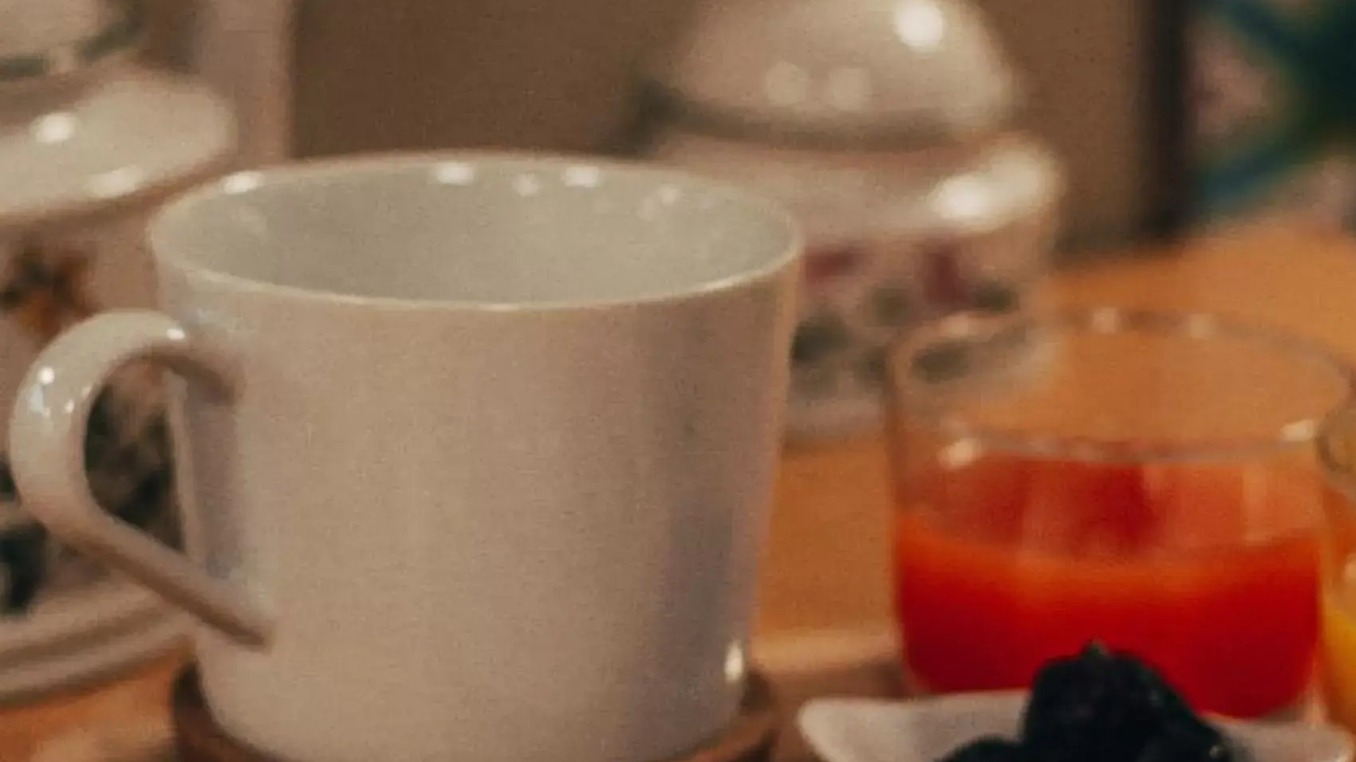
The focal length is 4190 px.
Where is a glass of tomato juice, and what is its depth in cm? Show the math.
Position in the image: (1113, 499)
Edge pixels: (892, 470), (1318, 523)
Size in pixels = √((1318 - 892)² + (523 - 470)²) = 429 px
Real size ≈ 7.5 cm
Distance = focal length · real size / size in pixels = 4190 · 7.5 / 429 = 73.3 cm
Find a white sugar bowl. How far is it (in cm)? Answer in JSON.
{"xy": [861, 131], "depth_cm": 87.4}
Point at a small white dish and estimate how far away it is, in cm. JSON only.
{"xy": [948, 724], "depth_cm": 69.5}
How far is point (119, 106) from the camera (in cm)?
74.2
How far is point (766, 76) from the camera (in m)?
0.88
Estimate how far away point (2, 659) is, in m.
0.74
